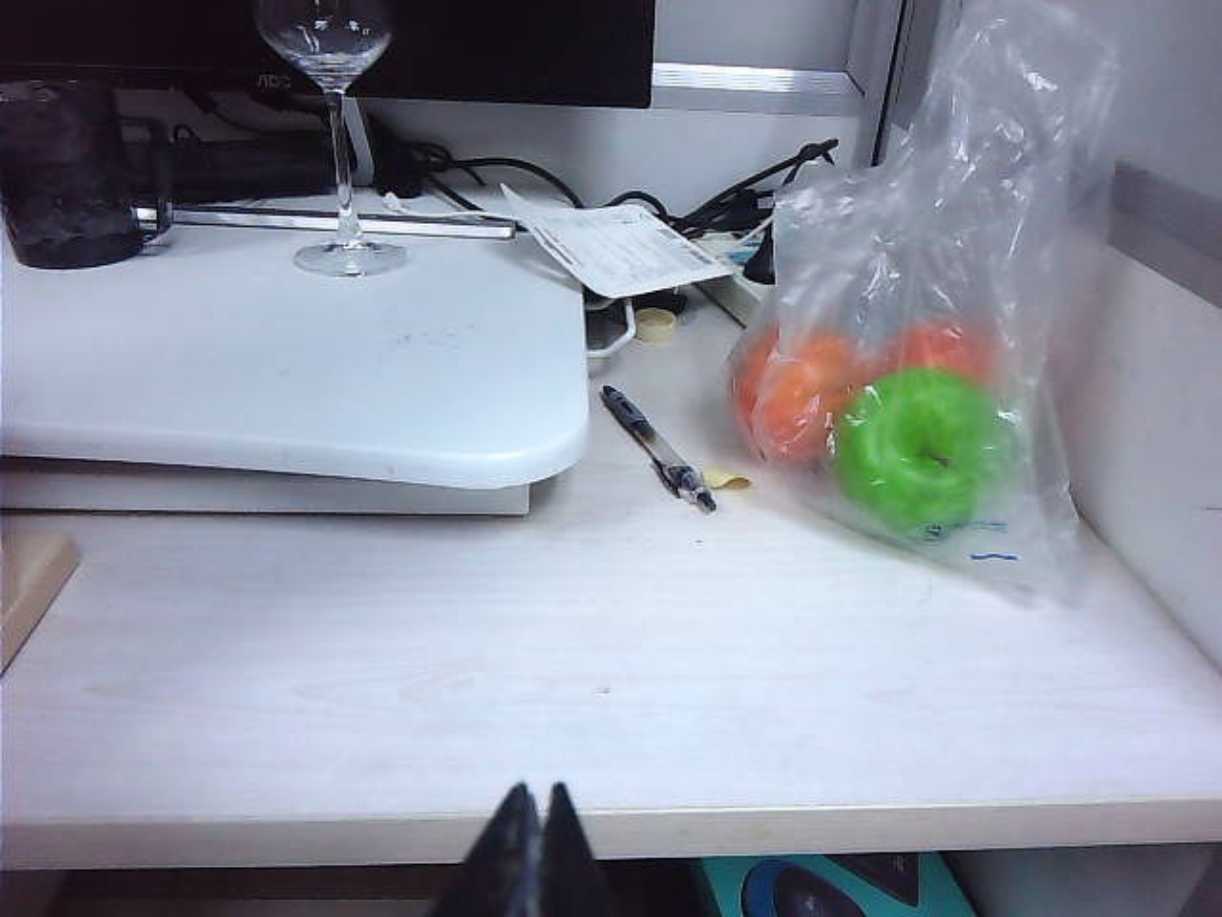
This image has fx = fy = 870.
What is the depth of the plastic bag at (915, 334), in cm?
39.0
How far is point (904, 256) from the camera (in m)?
0.404
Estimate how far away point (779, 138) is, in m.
0.770
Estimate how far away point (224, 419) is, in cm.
38.8
